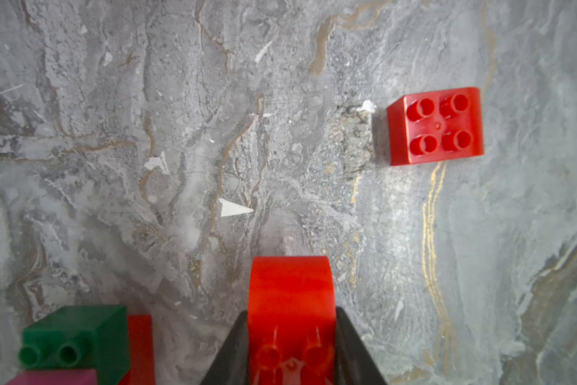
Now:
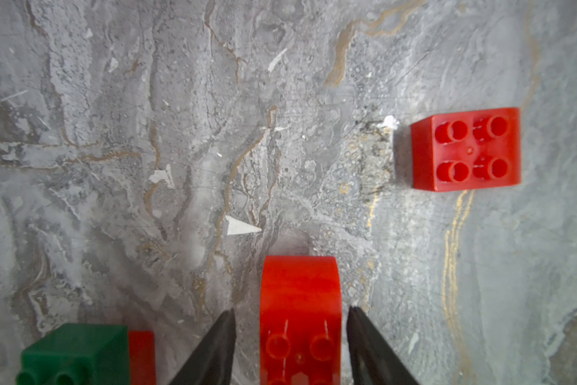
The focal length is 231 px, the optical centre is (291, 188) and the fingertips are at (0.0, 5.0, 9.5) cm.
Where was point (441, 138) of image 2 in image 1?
[412, 116]
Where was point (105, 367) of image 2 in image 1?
[107, 338]
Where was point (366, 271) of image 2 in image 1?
[352, 245]
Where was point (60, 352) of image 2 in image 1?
[62, 328]
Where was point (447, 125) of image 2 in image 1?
[417, 103]
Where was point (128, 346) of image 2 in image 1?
[127, 327]
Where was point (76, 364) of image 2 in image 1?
[79, 337]
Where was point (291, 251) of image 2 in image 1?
[282, 230]
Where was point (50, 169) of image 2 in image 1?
[45, 160]
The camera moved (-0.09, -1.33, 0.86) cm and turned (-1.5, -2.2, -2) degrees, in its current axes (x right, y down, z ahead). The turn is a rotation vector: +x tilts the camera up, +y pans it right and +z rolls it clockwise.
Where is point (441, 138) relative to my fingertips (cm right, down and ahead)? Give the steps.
Same point in image 1: (412, 116)
Lens distortion: small
Corrected for the turn = (412, 116) rotated by (1.5, 2.2, 2) degrees = (427, 112)
Parallax in y = 112 - 138 = -26 px
Pixels from centre = 112 - 188 = -76 px
Depth = (focal length * move down - pixels from centre * move ahead) / parallax = (231 * (-1.33) - (-76) * 0.86) / (-26) = (-307.23 - (-65.36)) / (-26) = -241.87 / (-26) = 9.3 cm
Right of the camera = (x - centre x) * depth / focal length = (441 - 291) * 9.3 / 231 = 6.0 cm
Down from the camera = (y - centre y) * depth / focal length = (138 - 188) * 9.3 / 231 = -2.0 cm
From the fingertips = (right, down, depth) - fingertips = (6.0, -2.0, 9.3) - (0.0, 5.0, 9.5) = (6.0, -7.0, -0.2) cm
Between the fingers? no
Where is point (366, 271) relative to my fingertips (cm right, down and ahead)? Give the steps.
Same point in image 1: (352, 245)
Lens distortion: small
Corrected for the turn = (352, 245) rotated by (1.5, 2.2, 2) degrees = (359, 241)
Parallax in y = 241 - 271 = -30 px
Pixels from centre = 241 - 188 = 53 px
Depth = (focal length * move down - pixels from centre * move ahead) / parallax = (231 * (-1.33) - 53 * 0.86) / (-30) = (-307.23 - 45.58) / (-30) = -352.81 / (-30) = 11.8 cm
Right of the camera ≈ 3.8 cm
Down from the camera ≈ 4.0 cm
From the fingertips = (right, down, depth) - fingertips = (3.8, 4.0, 11.8) - (0.0, 5.0, 9.5) = (3.8, -1.0, 2.3) cm
Between the fingers? no
